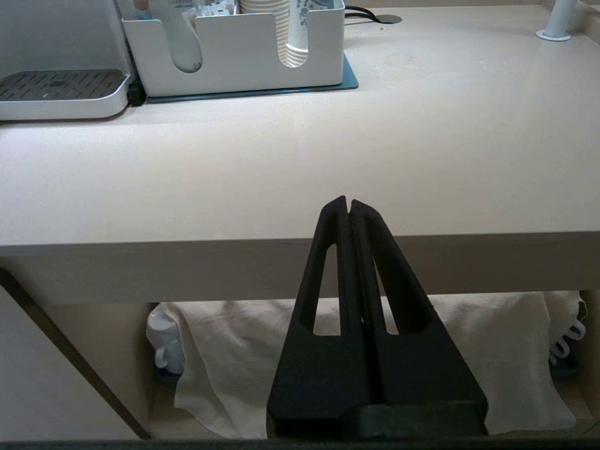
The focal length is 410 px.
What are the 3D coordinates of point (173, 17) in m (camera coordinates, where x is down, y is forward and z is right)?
(-0.253, 0.501, -0.154)

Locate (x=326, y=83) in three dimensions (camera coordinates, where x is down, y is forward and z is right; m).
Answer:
(-0.199, 0.570, 0.038)

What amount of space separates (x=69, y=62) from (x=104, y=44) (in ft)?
0.209

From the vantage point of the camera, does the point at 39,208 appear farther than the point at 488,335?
No

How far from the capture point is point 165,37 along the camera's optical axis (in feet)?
1.685

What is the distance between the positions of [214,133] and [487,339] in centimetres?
54.1

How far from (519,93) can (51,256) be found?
0.599m

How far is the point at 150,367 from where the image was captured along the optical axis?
73.1cm

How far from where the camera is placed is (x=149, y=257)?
0.381 metres

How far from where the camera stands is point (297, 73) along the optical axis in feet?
1.827

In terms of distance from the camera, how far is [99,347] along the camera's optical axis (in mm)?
570

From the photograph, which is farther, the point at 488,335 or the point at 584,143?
the point at 488,335

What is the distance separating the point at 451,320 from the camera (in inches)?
26.05

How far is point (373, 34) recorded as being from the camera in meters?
0.739

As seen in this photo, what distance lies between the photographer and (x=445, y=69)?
61.5cm

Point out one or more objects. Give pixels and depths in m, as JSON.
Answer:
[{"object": "desk", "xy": [313, 157], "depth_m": 0.452}]

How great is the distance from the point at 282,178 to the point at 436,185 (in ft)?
0.519

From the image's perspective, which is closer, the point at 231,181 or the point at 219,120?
the point at 231,181
